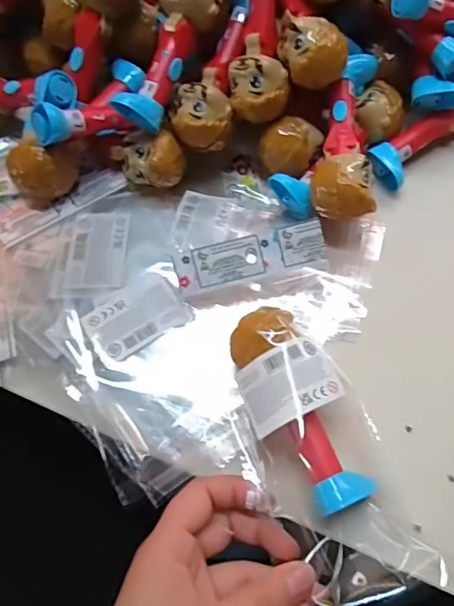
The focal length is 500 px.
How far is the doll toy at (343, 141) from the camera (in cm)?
36.6
